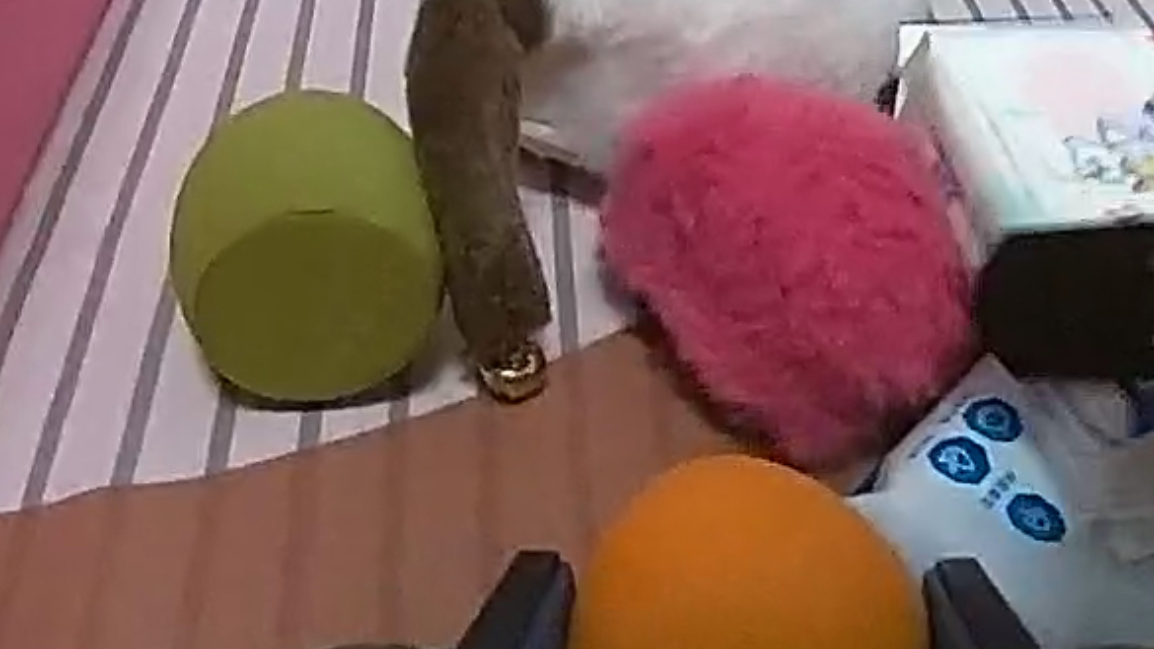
Query: Can you estimate how wide the pink fluffy ball at pixel x=778, y=229 actually is in centimeters?
Result: 4.4
Query: Quick one: depth of the green soft cylinder at pixel x=306, y=265 in centimeters?
Result: 18.7
Query: Which one is more distant from the lens: the orange ball at pixel x=744, y=648 or the pink fluffy ball at pixel x=778, y=229?
Result: pink fluffy ball
